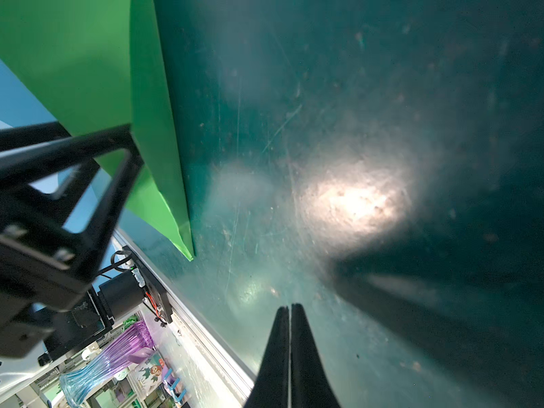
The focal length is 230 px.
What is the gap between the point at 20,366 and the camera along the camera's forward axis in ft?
0.987

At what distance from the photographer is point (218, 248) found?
17.5cm

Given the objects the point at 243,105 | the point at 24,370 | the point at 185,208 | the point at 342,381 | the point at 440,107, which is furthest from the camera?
the point at 24,370

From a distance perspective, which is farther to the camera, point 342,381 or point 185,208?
point 185,208

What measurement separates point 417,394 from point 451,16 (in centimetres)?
11.7

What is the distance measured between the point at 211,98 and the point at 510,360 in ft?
0.467

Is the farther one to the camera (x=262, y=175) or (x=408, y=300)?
(x=262, y=175)

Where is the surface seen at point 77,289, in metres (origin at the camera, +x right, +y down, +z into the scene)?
(-0.095, 0.039, 0.119)

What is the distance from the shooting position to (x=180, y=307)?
0.343 meters

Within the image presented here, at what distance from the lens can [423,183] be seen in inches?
2.39

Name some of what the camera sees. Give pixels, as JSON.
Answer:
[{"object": "purple glass vase", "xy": [114, 356]}, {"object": "plane", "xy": [96, 70]}]

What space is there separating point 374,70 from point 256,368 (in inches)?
9.07

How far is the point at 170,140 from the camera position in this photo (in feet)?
0.503

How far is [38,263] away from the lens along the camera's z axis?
0.104 metres

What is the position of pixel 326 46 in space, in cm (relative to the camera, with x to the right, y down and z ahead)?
(1.6, -4.5, 6.6)

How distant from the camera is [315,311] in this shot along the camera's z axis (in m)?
0.117

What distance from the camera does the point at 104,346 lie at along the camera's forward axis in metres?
0.737

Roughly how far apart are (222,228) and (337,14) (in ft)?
0.422
